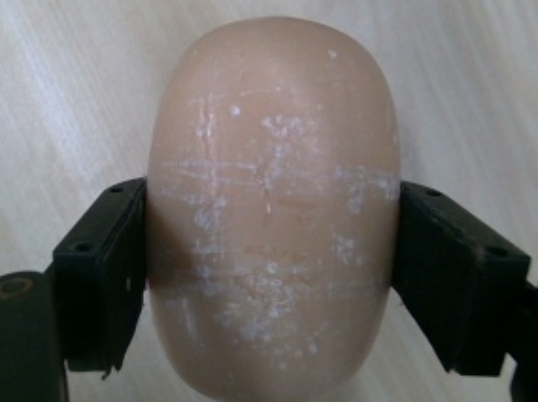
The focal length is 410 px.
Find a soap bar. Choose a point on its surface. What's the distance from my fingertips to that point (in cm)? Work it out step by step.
Where the fingertips would meet: pixel (260, 199), depth ≈ 11.2 cm
Soap bar: pixel (274, 180), depth ≈ 7.4 cm
Forward = object depth - fingertip depth = 7.4 - 11.2 = -3.8 cm
Right of the fingertips ≈ 0.0 cm
Down from the fingertips ≈ -0.6 cm
Distance = √(forward² + right² + down²) = √((-3.8)² + 0.0² + (-0.6)²) = 3.8 cm
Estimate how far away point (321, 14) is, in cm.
14.4
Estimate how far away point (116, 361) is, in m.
0.073
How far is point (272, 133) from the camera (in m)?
0.074
